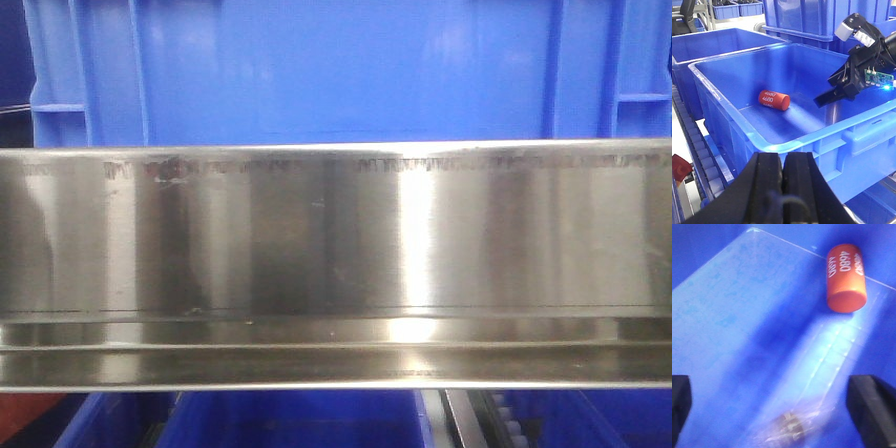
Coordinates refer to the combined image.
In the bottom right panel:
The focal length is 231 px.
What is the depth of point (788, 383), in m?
0.259
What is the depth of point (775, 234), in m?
0.345
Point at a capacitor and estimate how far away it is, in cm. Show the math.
Position in the image: (846, 277)
Edges: (847, 244), (847, 312)
Size in pixels = 312 - 244 = 68 px
Physical size ≈ 9.0 cm
Distance = focal length * physical size / size in pixels = 231 * 9.0 / 68 = 30.6 cm
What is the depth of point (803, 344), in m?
0.287
